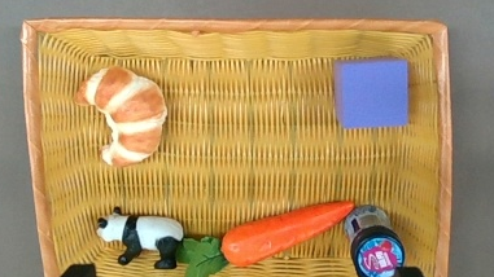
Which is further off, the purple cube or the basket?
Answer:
The basket is more distant.
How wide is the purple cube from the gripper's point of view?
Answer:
Probably around 6.6 cm.
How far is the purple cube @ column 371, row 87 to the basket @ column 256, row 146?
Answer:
Approximately 14.4 cm.
